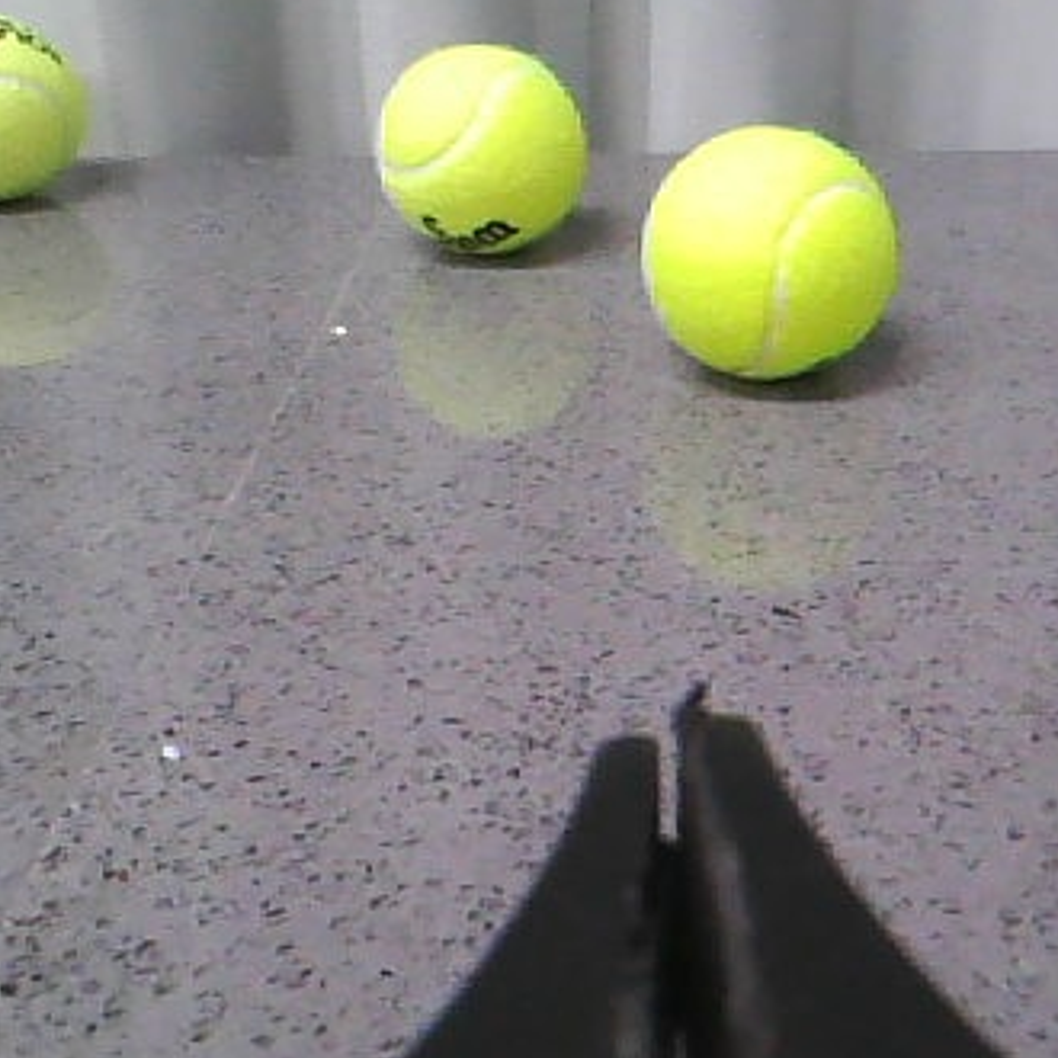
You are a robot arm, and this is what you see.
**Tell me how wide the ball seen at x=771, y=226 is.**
6.6 centimeters

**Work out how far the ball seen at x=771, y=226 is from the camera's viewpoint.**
39.5 centimeters

